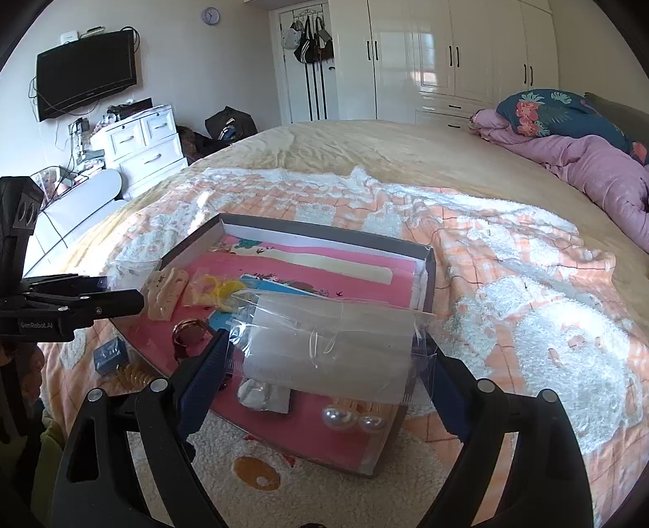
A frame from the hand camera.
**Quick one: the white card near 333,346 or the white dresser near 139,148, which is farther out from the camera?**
I think the white dresser.

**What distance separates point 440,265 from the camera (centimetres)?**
Somewhere near 27.3 cm.

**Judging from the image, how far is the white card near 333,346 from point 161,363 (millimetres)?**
Best guess: 201 mm.

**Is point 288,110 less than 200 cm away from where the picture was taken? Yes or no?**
no

